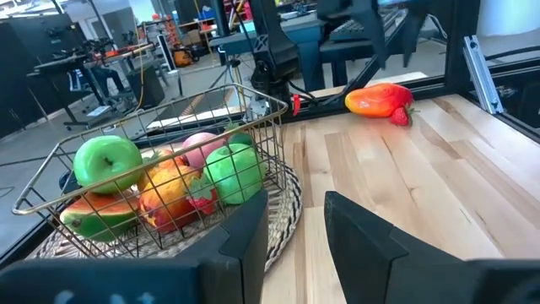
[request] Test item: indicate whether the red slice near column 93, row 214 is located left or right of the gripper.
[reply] Left
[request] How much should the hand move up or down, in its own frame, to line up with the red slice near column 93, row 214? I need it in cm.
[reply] Down by 10.8 centimetres
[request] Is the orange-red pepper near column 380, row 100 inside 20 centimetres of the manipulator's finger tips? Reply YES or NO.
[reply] NO
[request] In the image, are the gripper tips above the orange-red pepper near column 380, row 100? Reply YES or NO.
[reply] NO
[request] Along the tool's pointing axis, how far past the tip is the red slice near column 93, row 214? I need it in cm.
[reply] About 16.1 centimetres
